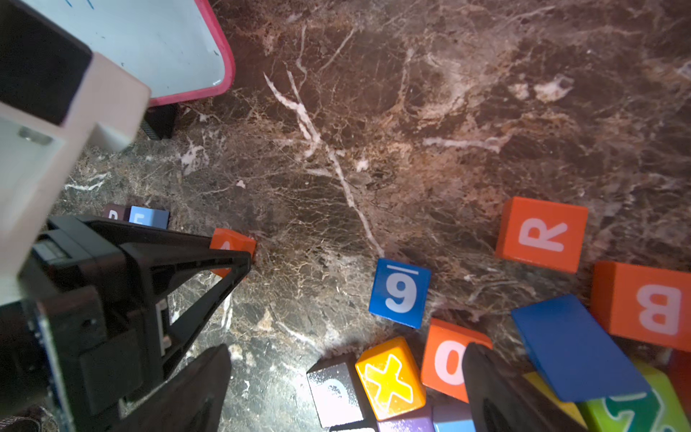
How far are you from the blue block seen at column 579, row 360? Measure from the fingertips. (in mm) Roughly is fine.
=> ~100 mm
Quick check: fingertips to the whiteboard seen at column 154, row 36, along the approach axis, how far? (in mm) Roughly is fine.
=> ~139 mm
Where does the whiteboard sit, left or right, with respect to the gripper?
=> left
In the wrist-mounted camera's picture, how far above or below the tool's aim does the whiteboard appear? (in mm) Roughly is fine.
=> up by 120 mm
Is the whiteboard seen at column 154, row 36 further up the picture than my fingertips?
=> yes
